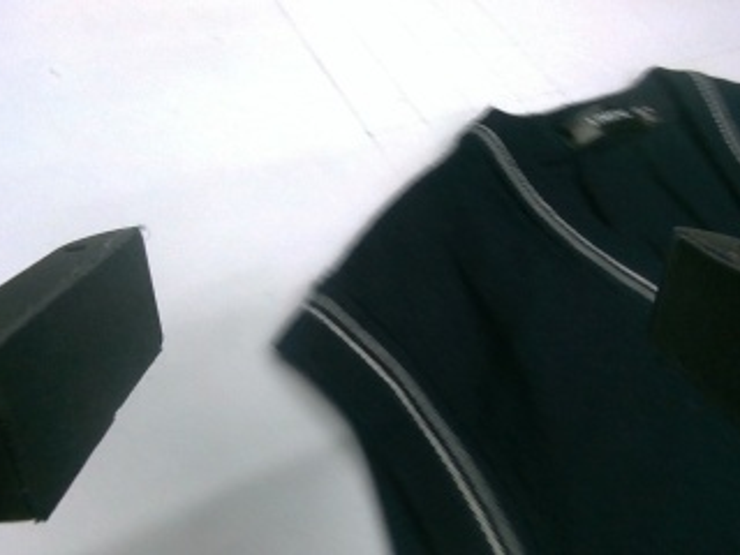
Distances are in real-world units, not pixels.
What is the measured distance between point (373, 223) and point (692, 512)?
0.472ft

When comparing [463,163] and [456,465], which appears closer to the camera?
[456,465]

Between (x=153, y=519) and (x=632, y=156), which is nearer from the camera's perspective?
(x=153, y=519)

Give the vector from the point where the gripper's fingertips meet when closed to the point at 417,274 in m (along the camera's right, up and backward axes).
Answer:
(0.010, -0.003, -0.070)

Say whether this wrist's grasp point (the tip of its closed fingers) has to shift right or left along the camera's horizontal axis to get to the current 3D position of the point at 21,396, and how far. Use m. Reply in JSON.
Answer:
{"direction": "left", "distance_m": 0.048}

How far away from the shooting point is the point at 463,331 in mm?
171

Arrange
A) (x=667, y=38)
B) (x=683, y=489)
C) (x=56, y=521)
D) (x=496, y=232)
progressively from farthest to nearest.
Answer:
(x=667, y=38), (x=496, y=232), (x=683, y=489), (x=56, y=521)

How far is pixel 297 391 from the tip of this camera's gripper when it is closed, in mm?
68

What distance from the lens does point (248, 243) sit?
18.1cm

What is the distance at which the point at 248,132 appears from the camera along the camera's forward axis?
0.209 m

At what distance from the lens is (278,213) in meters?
0.190

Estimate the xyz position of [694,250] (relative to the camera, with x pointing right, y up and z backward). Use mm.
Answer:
(52, 4, -79)

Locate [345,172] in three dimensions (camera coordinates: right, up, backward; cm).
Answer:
(-1.0, 4.3, -20.8)

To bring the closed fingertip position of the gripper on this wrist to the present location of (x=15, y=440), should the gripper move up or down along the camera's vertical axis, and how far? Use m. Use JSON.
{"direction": "down", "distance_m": 0.023}

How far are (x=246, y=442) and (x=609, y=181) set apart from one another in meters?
0.193

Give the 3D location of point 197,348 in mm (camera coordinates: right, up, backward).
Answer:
(-54, -22, -157)

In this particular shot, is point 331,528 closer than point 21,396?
No

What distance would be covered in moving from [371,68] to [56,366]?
219 mm

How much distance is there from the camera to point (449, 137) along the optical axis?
0.231m

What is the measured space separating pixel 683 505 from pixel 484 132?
16.5cm

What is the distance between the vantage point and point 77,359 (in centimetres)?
7.0

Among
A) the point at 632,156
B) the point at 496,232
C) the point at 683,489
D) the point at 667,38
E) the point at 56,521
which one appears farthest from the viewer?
the point at 667,38

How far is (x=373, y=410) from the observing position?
6.00 inches

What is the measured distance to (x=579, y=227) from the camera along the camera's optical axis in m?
0.208

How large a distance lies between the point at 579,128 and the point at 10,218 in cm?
24.4

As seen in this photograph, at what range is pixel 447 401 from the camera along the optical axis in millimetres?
156

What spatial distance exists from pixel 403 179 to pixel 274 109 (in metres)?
0.065
